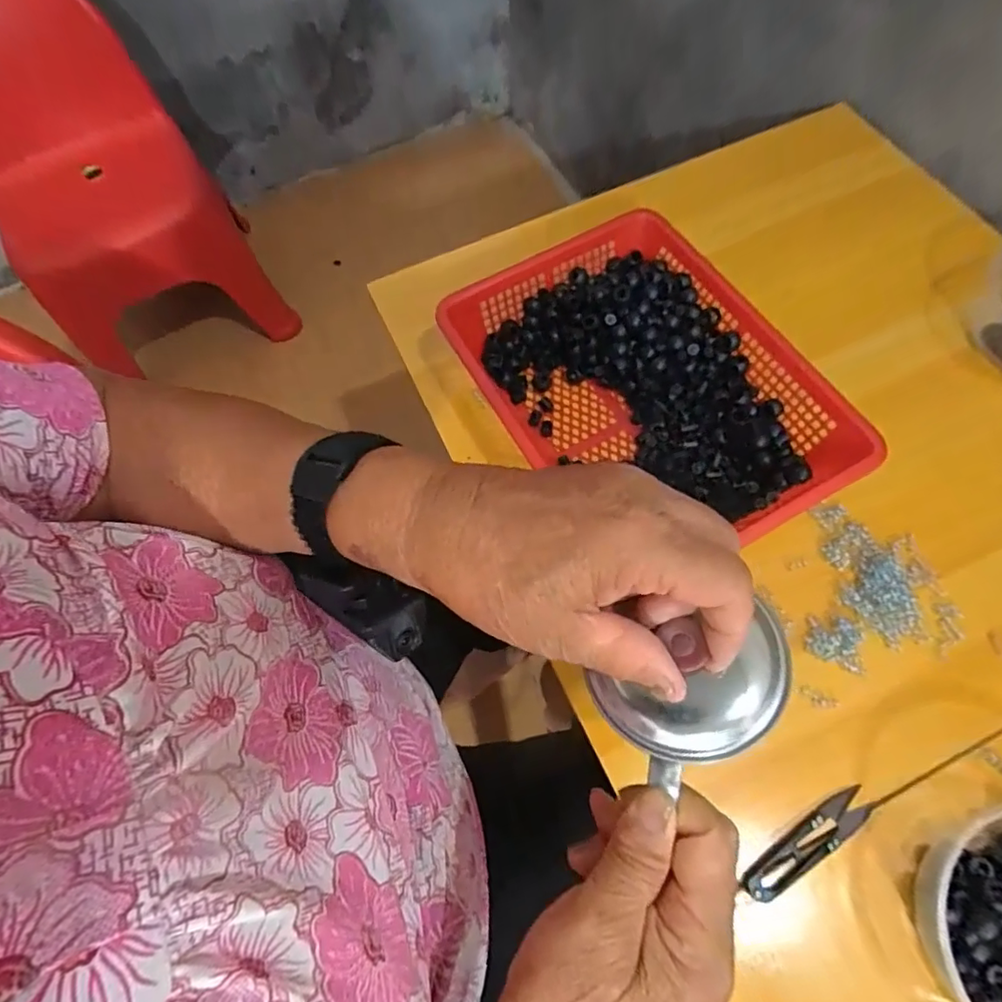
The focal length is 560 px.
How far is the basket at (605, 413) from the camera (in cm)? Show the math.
Endpoints: (519, 262), (782, 524)
Actual span ≈ 30.9 cm
Span in pixels = sqrt((782 - 519)^2 + (524 - 262)^2) = 371 px
Depth = focal length * actual span / span in pixels = 560 * 30.9 / 371 = 46.6 cm
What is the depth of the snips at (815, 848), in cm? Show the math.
Endpoints: (741, 890), (860, 787)
Actual span ≈ 10.1 cm
Span in pixels = sqrt((860 - 741)^2 + (890 - 787)^2) = 157 px
Depth = focal length * actual span / span in pixels = 560 * 10.1 / 157 = 36.0 cm
